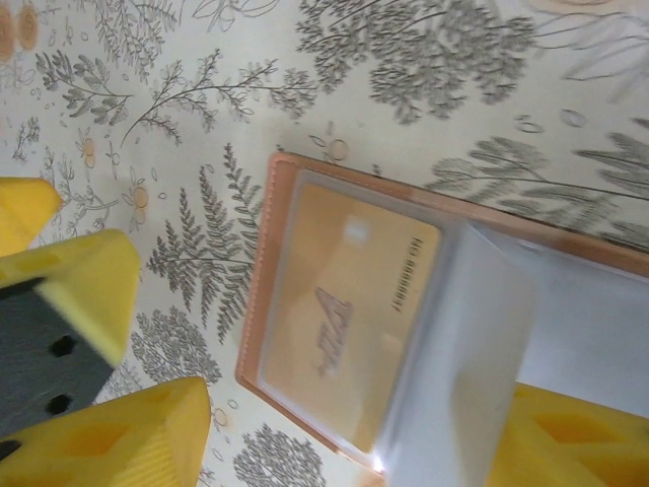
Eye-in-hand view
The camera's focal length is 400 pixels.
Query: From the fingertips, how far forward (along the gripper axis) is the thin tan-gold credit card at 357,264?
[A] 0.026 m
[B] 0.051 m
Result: [B]
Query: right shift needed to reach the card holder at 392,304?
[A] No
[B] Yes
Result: [B]
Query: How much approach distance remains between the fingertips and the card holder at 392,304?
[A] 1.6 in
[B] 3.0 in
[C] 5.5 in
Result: [A]
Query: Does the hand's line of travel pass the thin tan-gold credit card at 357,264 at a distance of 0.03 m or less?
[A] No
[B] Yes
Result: [B]
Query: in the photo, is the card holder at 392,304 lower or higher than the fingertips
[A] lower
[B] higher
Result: [B]
